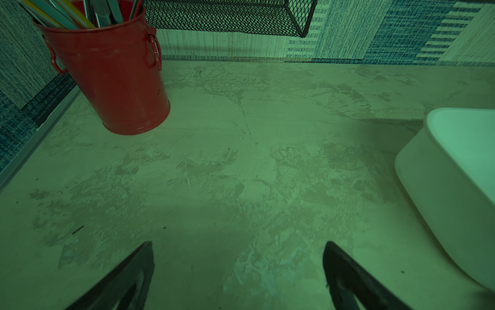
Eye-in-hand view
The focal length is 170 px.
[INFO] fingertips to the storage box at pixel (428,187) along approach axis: 7 centimeters
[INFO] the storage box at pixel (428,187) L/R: right
